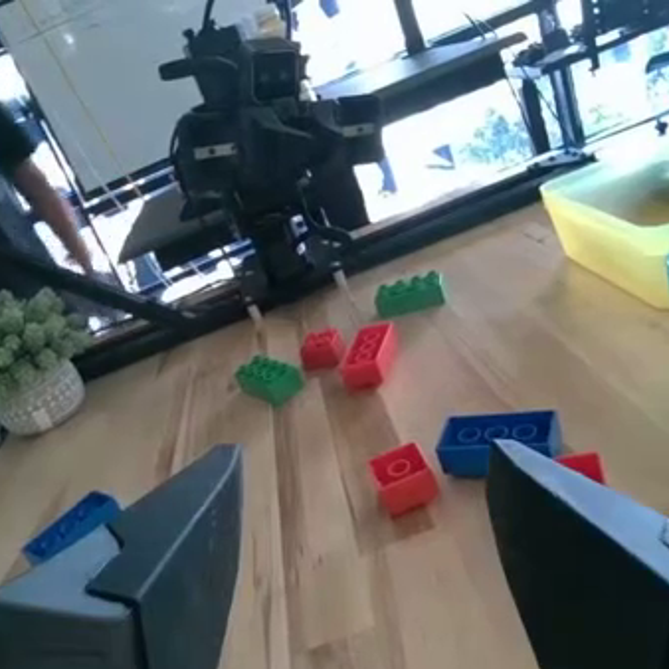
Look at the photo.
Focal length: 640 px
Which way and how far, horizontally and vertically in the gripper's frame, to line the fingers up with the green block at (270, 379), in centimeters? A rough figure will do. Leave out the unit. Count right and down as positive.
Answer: [-5, +15]
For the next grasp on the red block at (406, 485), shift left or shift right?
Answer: right
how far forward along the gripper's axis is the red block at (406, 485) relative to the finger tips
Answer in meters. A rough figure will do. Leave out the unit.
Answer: 0.22
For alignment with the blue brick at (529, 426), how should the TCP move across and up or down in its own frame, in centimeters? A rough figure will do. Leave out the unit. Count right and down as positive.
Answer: [+11, +11]
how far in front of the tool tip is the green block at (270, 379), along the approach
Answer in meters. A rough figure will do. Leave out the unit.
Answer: 0.41
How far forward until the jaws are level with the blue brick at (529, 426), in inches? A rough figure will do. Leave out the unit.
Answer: 9
